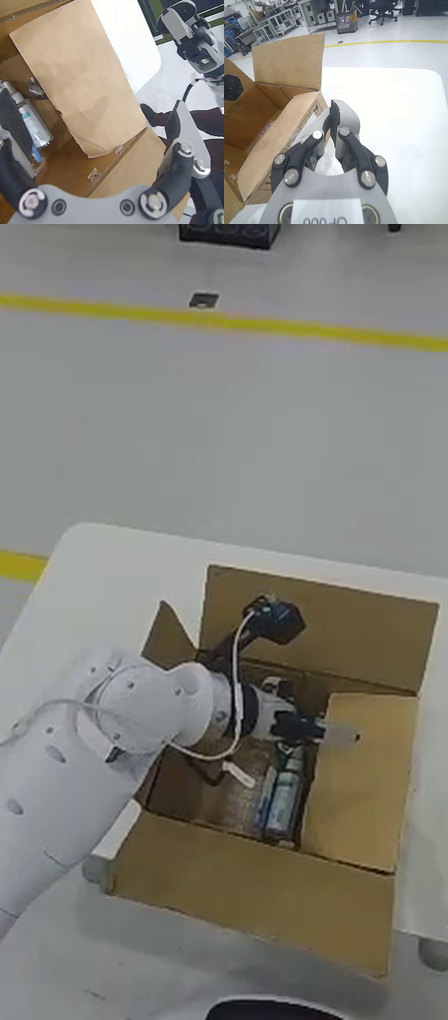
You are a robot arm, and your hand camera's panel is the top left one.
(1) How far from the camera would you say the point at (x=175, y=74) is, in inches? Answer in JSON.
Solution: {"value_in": 67.6}
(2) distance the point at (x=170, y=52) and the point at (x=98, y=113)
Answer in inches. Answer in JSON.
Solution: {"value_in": 65.3}
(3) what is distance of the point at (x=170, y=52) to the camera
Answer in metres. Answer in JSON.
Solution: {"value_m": 1.660}
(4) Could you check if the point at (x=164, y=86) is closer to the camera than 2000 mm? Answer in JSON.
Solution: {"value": true}
